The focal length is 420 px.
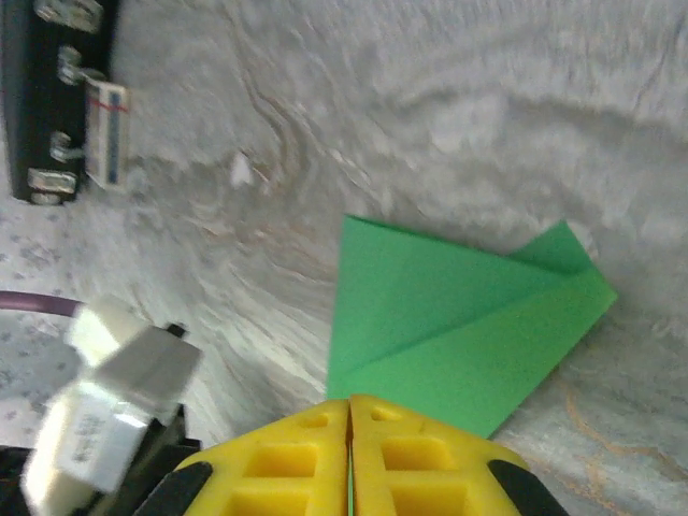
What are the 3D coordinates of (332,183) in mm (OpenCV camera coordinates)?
(-5, -30, 166)

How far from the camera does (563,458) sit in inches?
4.15

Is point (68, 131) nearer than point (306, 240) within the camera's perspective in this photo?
No

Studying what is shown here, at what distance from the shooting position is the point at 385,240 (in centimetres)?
14.4

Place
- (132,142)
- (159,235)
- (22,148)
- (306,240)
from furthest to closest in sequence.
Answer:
(22,148) > (132,142) > (159,235) > (306,240)

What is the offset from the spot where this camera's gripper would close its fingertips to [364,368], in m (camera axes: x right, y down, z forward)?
(0.006, 0.005, 0.061)

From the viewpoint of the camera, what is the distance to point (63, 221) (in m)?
0.629

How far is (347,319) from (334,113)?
80 mm

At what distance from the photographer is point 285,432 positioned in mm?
73

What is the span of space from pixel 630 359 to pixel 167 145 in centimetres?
29.7

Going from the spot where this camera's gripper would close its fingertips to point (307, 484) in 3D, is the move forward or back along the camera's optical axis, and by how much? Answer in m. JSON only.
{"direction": "back", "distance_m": 0.035}

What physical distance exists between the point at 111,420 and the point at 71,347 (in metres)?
0.639

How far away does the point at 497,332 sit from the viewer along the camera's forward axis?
4.41 inches

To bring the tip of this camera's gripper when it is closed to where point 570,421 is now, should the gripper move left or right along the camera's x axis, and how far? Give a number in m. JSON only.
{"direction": "right", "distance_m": 0.055}

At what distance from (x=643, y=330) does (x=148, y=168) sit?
0.335m

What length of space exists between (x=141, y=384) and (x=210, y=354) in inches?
5.23

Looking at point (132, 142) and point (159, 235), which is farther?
point (132, 142)

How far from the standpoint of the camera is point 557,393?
0.348 ft

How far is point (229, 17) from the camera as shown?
220 mm

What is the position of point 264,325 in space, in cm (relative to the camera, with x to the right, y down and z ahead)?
(-4.0, 3.3, 21.1)

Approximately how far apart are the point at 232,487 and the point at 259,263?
158mm

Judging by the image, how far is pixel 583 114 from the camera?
9.8 cm

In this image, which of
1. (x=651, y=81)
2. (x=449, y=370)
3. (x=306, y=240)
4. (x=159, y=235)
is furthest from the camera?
(x=159, y=235)

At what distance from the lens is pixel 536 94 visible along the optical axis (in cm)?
10.6

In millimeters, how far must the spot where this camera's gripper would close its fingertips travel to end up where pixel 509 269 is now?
55

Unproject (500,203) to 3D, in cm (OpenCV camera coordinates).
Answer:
(4.2, -1.5, 11.5)

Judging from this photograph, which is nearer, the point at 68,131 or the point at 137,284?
the point at 137,284
